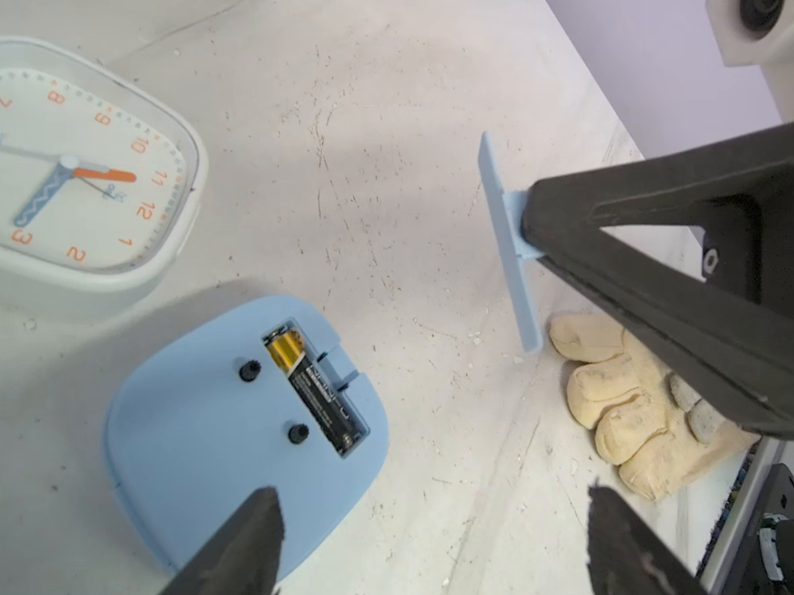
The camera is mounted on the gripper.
Q1. In the gripper's frame of reference, is the white square clock up or down from the jaws' axis, and how much?
(A) up by 4 cm (B) down by 4 cm
A1. A

Q2. Along the gripper's forward direction, how far do the fingertips have left to the light blue alarm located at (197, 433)?
(A) 8 cm (B) 17 cm (C) 12 cm (D) 5 cm
A2. D

Q3. Is the gripper more to the left than the white square clock is?
(A) Yes (B) No
A3. B

